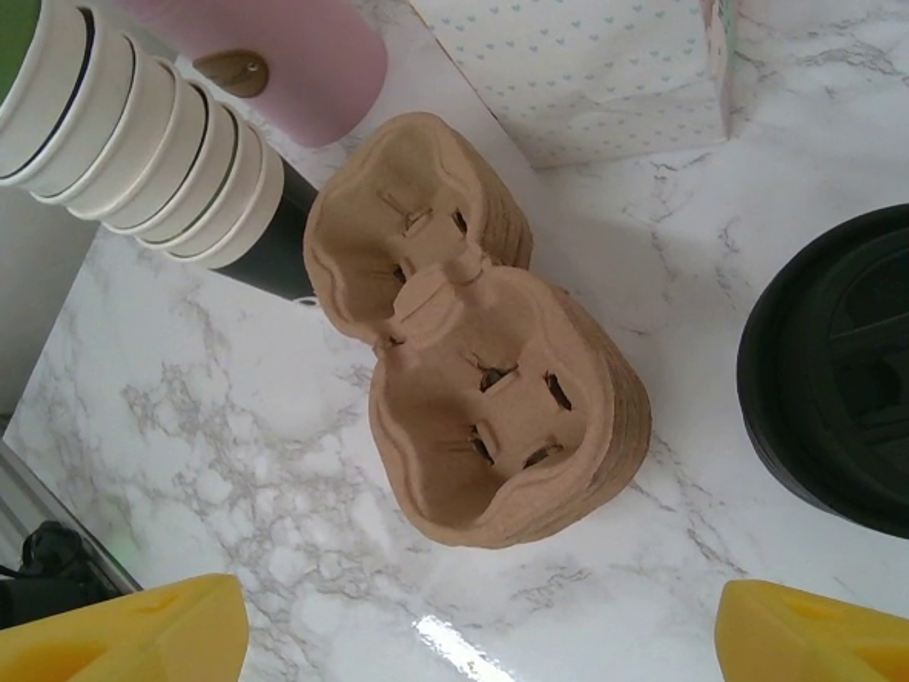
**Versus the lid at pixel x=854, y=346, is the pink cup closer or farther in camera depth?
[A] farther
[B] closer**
A

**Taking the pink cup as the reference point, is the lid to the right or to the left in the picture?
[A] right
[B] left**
A

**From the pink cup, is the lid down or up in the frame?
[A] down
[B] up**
A

